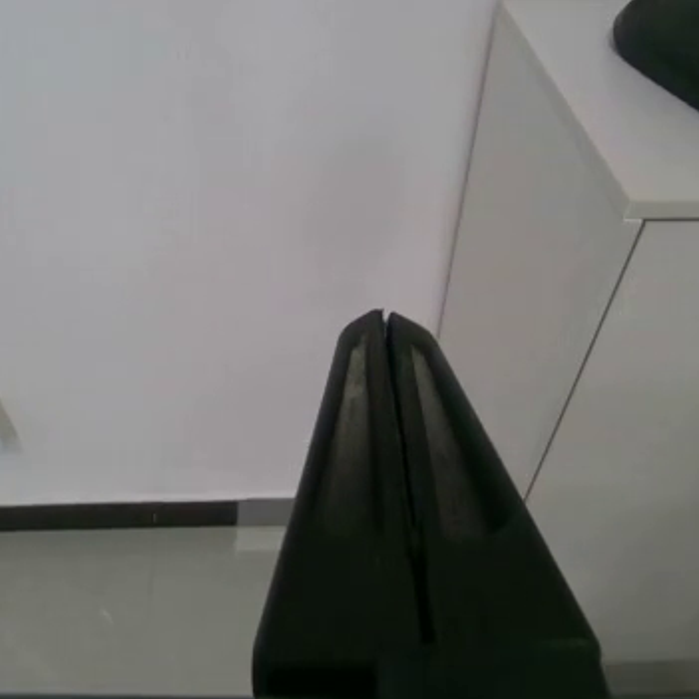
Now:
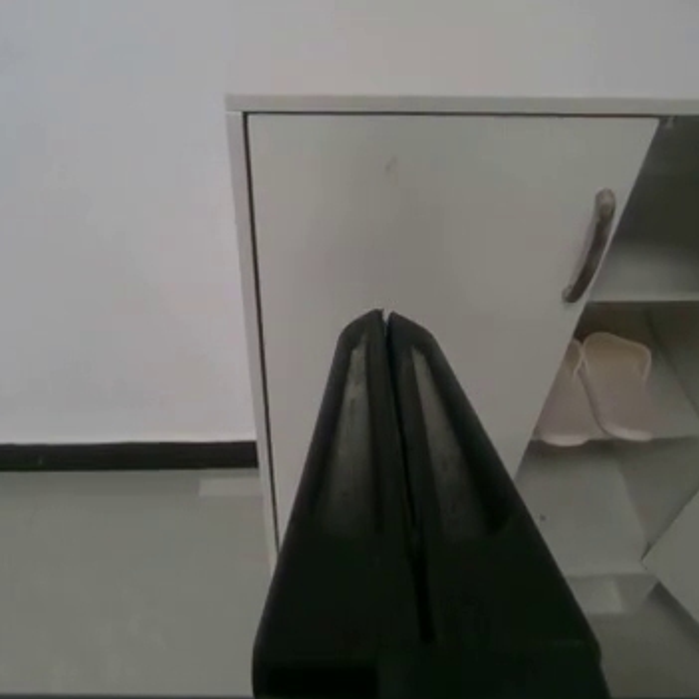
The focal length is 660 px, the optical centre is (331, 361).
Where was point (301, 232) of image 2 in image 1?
[651, 344]
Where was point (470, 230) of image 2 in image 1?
out of view
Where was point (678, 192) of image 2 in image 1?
out of view
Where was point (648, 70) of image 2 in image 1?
out of view
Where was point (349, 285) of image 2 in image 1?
[676, 396]
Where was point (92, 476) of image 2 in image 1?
[211, 534]
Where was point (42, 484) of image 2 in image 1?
[159, 543]
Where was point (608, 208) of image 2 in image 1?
out of view
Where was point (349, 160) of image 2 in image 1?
out of view
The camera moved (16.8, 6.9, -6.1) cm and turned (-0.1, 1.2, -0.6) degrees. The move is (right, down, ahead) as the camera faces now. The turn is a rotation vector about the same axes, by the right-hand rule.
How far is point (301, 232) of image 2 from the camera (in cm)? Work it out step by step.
Same point in image 1: (651, 344)
Lens distortion: small
Without the rotation = (651, 344) rotated by (0.1, -1.2, 0.6) degrees = (634, 346)
Shift in x = 634 - 301 = 333 px
Pixels from centre = 634 - 331 = 303 px
Depth = (focal length * move right - pixels from centre * move ahead) / shift = (660 * 16.8 - 303 * (-6.1)) / 333 = (11088 - (-1848.3)) / 333 = 12936.3 / 333 = 38.8 cm
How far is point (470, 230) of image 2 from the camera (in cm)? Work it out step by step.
Same point in image 1: out of view, so can't triangulate
Estimated depth: about 39.8 cm
